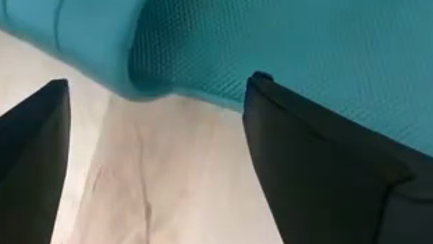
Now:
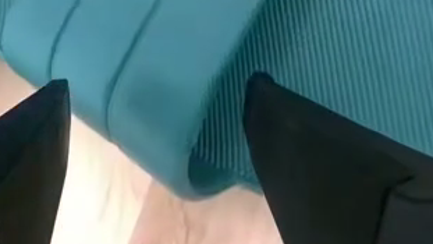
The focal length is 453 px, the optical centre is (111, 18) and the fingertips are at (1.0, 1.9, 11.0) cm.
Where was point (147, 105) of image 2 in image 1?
[89, 18]
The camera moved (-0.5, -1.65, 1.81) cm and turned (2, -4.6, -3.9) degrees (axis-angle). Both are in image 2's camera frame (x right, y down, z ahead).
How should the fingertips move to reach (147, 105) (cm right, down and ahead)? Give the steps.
Same point in image 1: (89, 18)
Lens distortion: small
Without the rotation = (89, 18) rotated by (-2, 4.6, 3.9) degrees = (125, 34)
Disparity in y = 34 − 105 = -71 px
Pixels from centre = 34 − 18 = 16 px
Depth = (focal length × move down − pixels from centre × move ahead) / disparity = (453 × (-1.65) − 16 × 1.81) / (-71) = (-747.45 − 28.96) / (-71) = -776.41 / (-71) = 10.9 cm
Right of the camera = (x − centre x) × depth / focal length = (147 − 111) × 10.9 / 453 = 0.9 cm
Down from the camera = (y − centre y) × depth / focal length = (105 − 18) × 10.9 / 453 = 2.1 cm
Offset = (right, down, depth) − fingertips = (0.9, 2.1, 10.9) − (1.0, 1.9, 11.0) = (-0.1, 0.2, -0.1) cm
Between the fingers? yes
